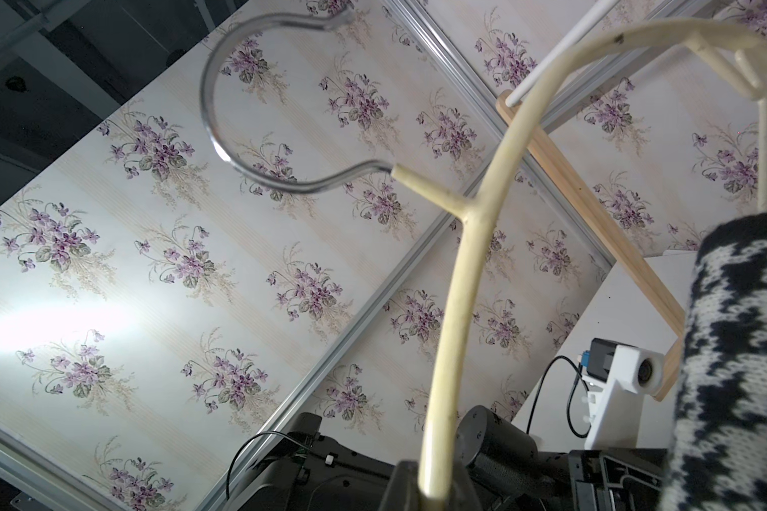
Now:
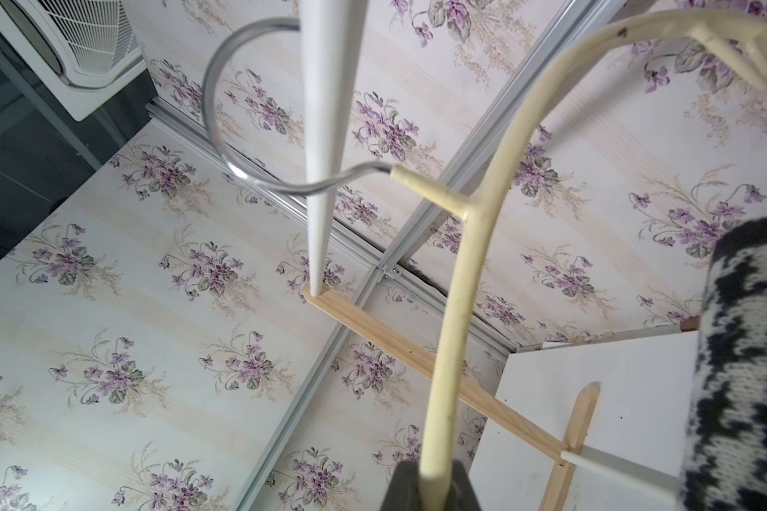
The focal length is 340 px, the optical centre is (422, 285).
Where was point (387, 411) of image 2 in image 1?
[490, 280]
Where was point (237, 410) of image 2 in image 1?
[367, 238]
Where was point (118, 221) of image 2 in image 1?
[289, 33]
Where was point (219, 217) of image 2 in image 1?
[373, 52]
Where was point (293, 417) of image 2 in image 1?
[415, 256]
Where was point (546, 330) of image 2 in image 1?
[675, 237]
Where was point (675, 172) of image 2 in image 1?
out of view
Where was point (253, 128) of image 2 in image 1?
out of view
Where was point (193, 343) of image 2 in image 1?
[338, 167]
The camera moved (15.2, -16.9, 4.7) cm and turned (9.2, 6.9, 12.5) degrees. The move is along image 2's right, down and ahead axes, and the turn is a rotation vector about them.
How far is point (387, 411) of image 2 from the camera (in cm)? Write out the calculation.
Match in image 1: (490, 280)
Lens distortion: small, but non-square pixels can throw off triangulation
Estimated depth ≈ 76.5 cm
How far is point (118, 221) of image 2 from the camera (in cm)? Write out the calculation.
Match in image 1: (289, 33)
Lens distortion: small, but non-square pixels can throw off triangulation
Estimated depth ≈ 65.1 cm
